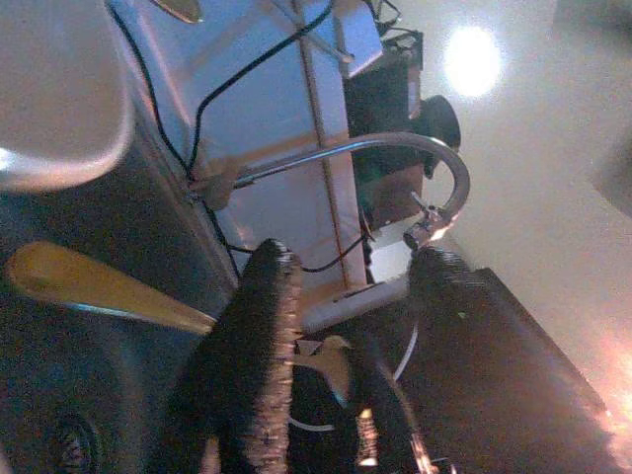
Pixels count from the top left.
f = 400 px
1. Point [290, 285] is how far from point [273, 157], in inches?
18.1 in
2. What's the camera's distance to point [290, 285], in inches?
3.3 in
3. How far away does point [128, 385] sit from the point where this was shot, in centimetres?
49.6 cm
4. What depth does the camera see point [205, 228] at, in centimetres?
49.9 cm
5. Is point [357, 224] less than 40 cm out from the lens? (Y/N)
N
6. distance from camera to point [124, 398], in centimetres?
48.6 cm
